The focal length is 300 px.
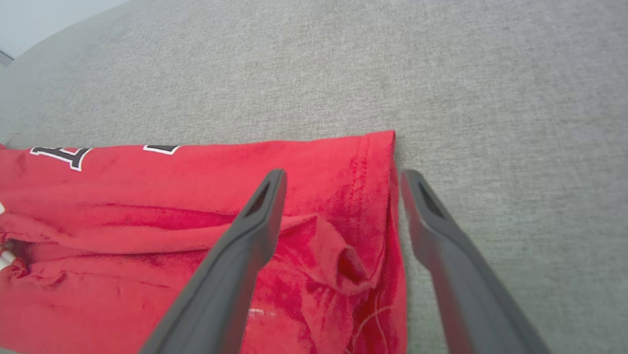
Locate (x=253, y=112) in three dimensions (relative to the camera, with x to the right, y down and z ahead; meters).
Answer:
(-0.041, -0.045, 0.204)

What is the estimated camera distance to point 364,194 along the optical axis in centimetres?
14.1

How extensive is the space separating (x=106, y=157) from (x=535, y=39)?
29.8 centimetres

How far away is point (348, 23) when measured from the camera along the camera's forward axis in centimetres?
20.9

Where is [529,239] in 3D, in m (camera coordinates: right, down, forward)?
(0.094, 0.028, 0.120)

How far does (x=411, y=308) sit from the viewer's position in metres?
0.13

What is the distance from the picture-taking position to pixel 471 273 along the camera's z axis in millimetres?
65

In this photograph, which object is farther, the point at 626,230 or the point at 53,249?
the point at 53,249

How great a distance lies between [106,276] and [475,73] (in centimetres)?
25.5

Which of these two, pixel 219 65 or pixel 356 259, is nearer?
pixel 356 259

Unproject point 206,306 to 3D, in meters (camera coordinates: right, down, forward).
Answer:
(-0.022, 0.027, 0.064)

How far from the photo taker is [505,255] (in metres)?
0.12

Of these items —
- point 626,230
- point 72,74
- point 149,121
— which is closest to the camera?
point 626,230

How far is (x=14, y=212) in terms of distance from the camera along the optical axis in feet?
0.78

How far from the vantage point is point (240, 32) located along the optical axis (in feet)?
0.84

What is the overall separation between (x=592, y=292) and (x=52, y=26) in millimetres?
1080

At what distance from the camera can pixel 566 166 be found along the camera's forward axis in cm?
12.3

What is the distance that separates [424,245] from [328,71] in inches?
5.80

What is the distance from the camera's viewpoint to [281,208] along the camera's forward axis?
97 mm

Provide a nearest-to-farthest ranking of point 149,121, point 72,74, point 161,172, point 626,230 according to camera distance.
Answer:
point 626,230 < point 161,172 < point 149,121 < point 72,74

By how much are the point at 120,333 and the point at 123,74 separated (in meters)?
0.24

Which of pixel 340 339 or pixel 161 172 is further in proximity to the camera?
pixel 161 172

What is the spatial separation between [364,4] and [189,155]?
0.554 ft
